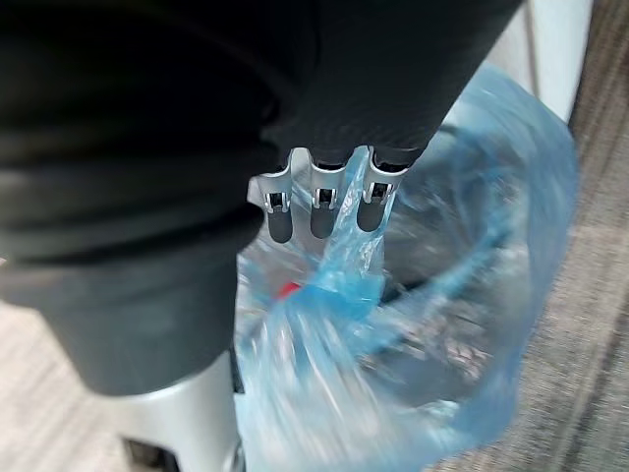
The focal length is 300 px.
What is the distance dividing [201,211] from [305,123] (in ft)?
0.11

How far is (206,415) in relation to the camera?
2.99 inches

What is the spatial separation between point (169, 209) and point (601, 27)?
72.8 centimetres

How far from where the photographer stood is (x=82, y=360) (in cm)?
6.1

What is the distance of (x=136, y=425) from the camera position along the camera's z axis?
0.228 ft

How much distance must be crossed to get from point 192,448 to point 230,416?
12mm

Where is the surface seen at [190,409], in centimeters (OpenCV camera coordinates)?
(-2.8, 4.0, 7.2)

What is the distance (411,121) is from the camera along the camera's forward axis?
0.244ft

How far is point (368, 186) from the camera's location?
141 mm

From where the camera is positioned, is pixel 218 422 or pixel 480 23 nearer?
pixel 480 23

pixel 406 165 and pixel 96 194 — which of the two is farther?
pixel 406 165

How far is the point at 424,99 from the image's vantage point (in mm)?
65

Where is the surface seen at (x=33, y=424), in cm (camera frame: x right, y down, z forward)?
(-61.9, 40.3, 65.8)

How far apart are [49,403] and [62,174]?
91.6cm

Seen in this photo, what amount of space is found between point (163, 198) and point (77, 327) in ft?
0.10

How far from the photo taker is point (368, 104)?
6.5cm

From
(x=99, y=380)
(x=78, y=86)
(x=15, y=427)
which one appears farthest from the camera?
(x=15, y=427)

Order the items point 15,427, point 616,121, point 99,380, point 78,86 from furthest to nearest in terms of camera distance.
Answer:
point 15,427 > point 616,121 > point 99,380 > point 78,86

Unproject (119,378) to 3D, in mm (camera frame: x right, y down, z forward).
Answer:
(-40, 28, 63)

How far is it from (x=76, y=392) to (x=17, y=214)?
818 millimetres

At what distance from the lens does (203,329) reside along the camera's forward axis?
67 millimetres

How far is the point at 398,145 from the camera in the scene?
87 millimetres

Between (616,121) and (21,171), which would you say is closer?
(21,171)
